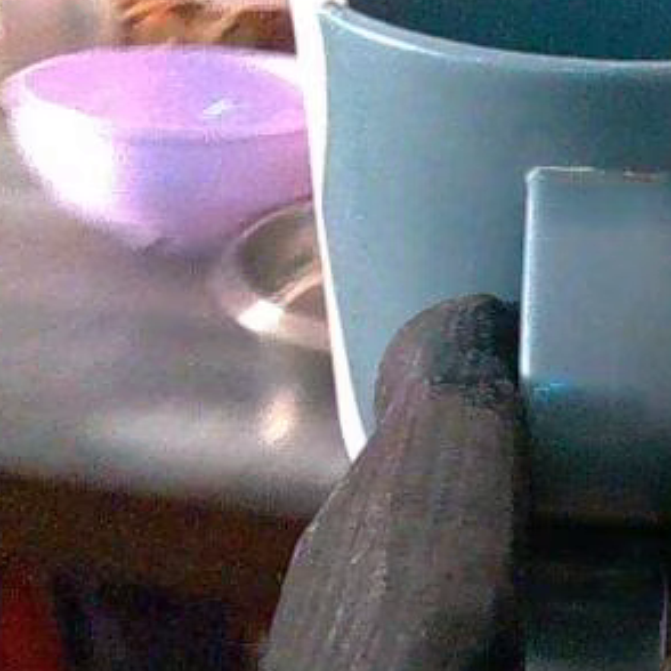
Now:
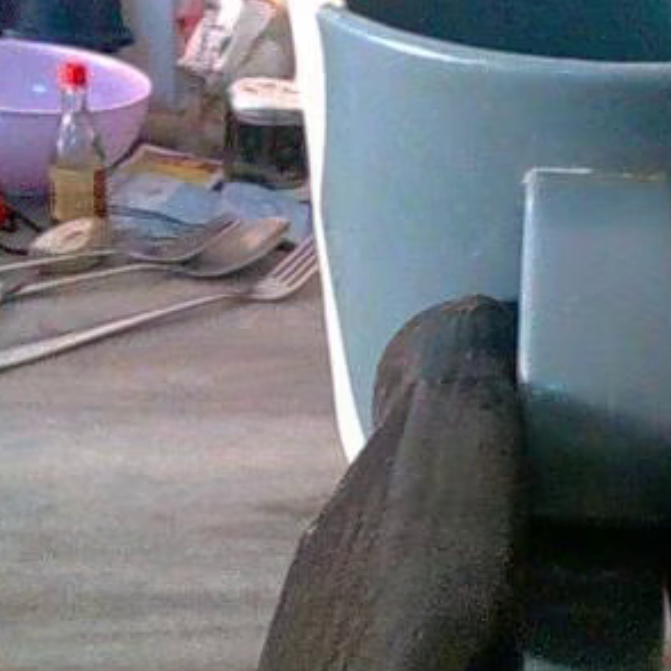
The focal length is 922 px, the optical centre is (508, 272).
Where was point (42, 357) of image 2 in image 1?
hidden
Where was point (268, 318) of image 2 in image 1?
hidden
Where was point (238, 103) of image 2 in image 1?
hidden
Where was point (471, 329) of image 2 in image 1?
on the gripper
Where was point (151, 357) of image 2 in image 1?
hidden
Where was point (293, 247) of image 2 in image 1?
hidden
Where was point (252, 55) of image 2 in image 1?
out of view
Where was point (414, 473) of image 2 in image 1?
on the gripper
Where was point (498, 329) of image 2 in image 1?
on the gripper
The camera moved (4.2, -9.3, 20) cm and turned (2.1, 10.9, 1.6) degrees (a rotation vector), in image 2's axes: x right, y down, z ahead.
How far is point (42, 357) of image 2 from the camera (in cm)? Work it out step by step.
Match in image 1: hidden, so can't triangulate
Estimated depth ≈ 35.3 cm
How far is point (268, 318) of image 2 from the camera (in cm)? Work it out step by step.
Match in image 1: hidden, so can't triangulate
Estimated depth ≈ 41.3 cm
